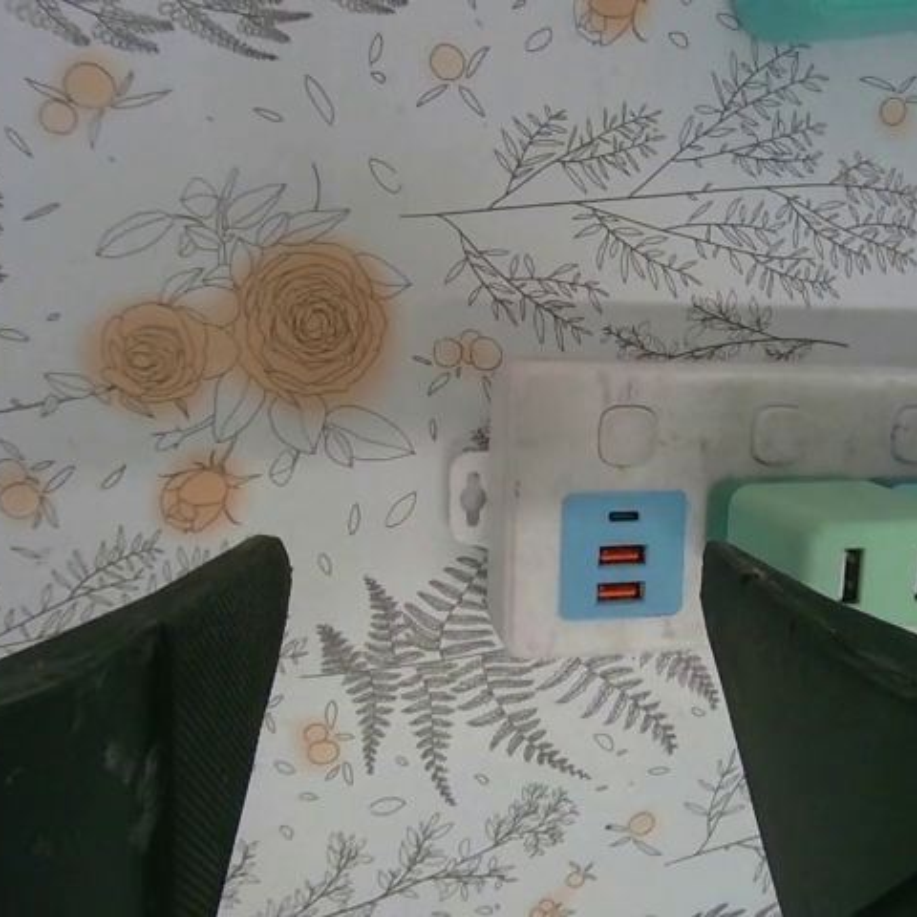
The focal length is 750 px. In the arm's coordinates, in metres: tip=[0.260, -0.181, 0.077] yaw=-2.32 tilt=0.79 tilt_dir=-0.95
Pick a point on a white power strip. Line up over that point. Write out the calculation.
White power strip: pixel (575, 428)
Where the gripper would land: (447, 503)
Gap right in the image: about 0.028 m
Gap up in the image: about 0.022 m
Image right, in the arm's axes = (cos(yaw), sin(yaw)) = (cos(-2.32), sin(-2.32)) = (-0.681, -0.732)
Image up, in the arm's axes = (-sin(yaw), cos(yaw)) = (0.732, -0.681)
Move = gap right * image right + gap up * image up = 0.028 * (-0.681, -0.732) + 0.022 * (0.732, -0.681) = (-0.003, -0.035) m
New position = tip + move = (0.260, -0.181) + (-0.003, -0.035) = (0.257, -0.216) m
Distance to move = sqrt((-0.003)^2 + (-0.035)^2) = 0.035 m
Lined up to begin with (within 0.02 m)? 0.035 >= 0.02, so no
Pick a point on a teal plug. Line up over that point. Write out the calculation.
Teal plug: pixel (885, 553)
Where the gripper would land: (447, 503)
Gap right in the image: about 0.082 m
Gap up in the image: about -0.002 m
Image right, in the arm's axes = (cos(yaw), sin(yaw)) = (cos(-2.32), sin(-2.32)) = (-0.681, -0.732)
Image up, in the arm's axes = (-sin(yaw), cos(yaw)) = (0.732, -0.681)
Move = gap right * image right + gap up * image up = 0.082 * (-0.681, -0.732) + (-0.002) * (0.732, -0.681) = (-0.057, -0.059) m
New position = tip + move = (0.260, -0.181) + (-0.057, -0.059) = (0.203, -0.240) m
Distance to move = sqrt((-0.057)^2 + (-0.059)^2) = 0.082 m
Lined up to begin with (within 0.02 m)? 0.082 >= 0.02, so no
